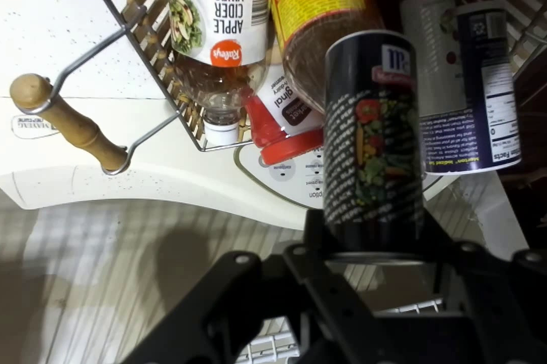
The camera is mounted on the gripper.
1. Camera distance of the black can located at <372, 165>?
around 138 millimeters
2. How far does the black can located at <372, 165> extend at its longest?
around 92 millimeters
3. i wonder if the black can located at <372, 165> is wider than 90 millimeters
nope
